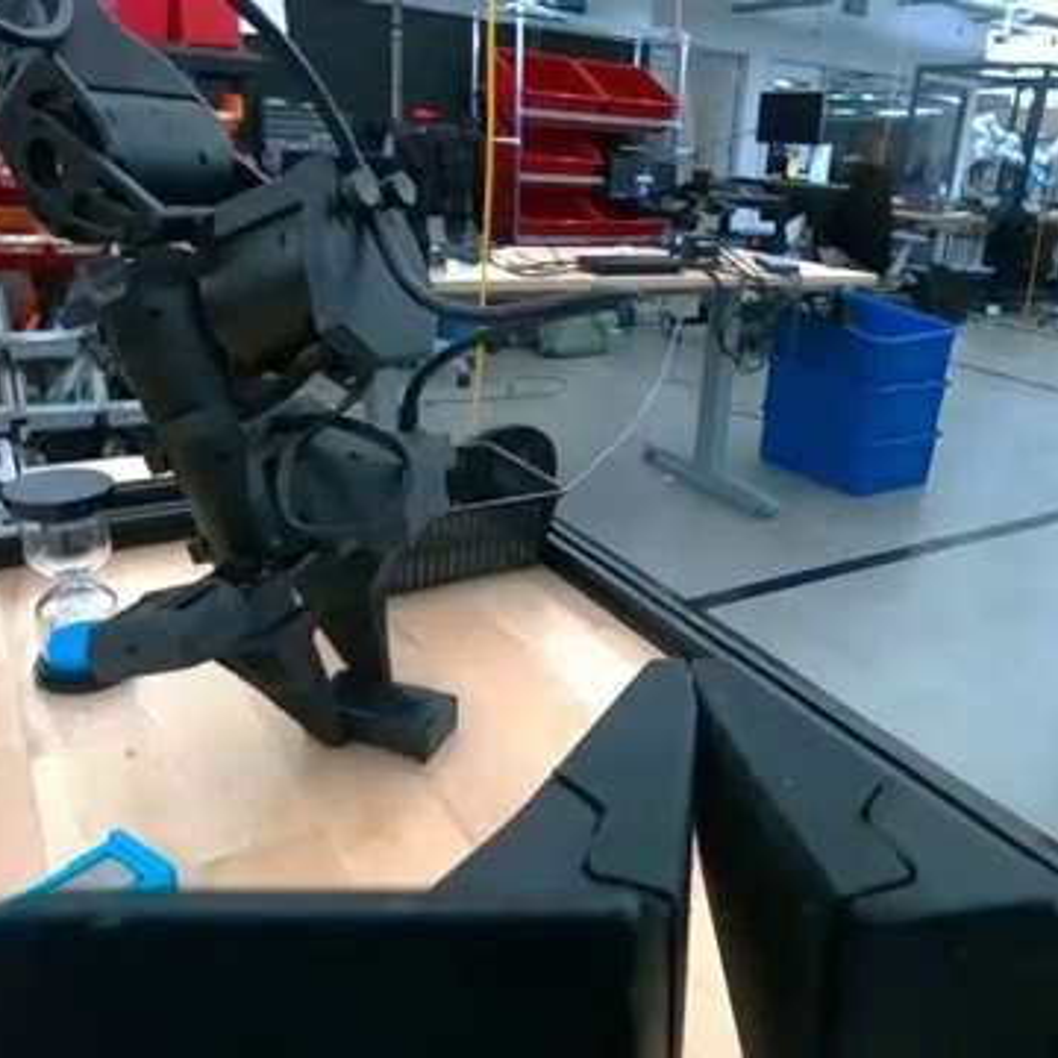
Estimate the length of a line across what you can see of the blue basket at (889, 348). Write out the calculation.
Physical size ≈ 55.6 cm
Edges: (788, 318), (947, 359)
Size in the image = sqrt((947 - 788)^2 + (359 - 318)^2) = 164 px
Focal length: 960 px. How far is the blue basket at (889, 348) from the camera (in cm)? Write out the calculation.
Distance from the camera = focal length * physical size / size in the image = 960 * 55.6 / 164 = 325.5 cm
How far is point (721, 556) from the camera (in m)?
2.775
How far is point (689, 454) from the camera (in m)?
3.462
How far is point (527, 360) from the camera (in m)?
4.585
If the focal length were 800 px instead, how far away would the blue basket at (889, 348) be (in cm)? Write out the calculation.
Distance from the camera = focal length * physical size / size in the image = 800 * 55.6 / 164 = 271.2 cm
